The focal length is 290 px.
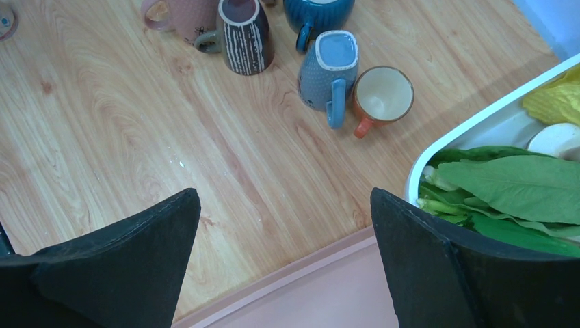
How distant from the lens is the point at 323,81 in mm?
302

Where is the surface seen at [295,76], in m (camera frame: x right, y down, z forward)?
(0.011, -0.110, 0.375)

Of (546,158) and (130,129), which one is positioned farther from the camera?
(130,129)

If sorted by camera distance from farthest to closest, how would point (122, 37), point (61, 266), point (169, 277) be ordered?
point (122, 37)
point (169, 277)
point (61, 266)

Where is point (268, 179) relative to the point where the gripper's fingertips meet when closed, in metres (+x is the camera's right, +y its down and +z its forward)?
(-0.017, 0.002, 0.205)

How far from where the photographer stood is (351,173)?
1.174 ft

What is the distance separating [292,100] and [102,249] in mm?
317

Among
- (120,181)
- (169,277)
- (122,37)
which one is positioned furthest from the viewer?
(122,37)

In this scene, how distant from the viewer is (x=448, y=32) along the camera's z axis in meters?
0.390

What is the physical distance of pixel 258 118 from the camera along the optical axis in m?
0.366

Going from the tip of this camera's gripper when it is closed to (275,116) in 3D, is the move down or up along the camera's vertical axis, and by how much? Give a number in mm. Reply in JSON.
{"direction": "up", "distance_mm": 75}

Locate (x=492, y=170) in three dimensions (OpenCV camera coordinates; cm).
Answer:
(19.9, 0.8, 28.1)

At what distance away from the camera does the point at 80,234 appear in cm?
33.9

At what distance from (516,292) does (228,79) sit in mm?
362

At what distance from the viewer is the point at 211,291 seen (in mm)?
333

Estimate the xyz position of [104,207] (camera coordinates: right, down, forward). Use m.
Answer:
(-0.216, 0.053, 0.344)

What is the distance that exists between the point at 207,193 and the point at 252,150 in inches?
2.91

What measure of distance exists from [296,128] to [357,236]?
14.6 centimetres

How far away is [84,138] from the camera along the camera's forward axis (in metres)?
0.356

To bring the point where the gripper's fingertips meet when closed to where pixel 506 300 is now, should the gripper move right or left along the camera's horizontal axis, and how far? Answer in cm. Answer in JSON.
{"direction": "right", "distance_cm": 5.0}

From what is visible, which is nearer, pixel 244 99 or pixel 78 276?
pixel 78 276

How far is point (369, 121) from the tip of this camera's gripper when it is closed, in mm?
202

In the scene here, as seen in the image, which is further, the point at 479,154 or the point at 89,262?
the point at 479,154

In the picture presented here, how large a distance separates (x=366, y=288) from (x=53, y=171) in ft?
1.286

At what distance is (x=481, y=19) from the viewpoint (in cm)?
39.4

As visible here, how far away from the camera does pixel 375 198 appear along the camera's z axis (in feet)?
0.468

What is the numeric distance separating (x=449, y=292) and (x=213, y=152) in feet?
1.026
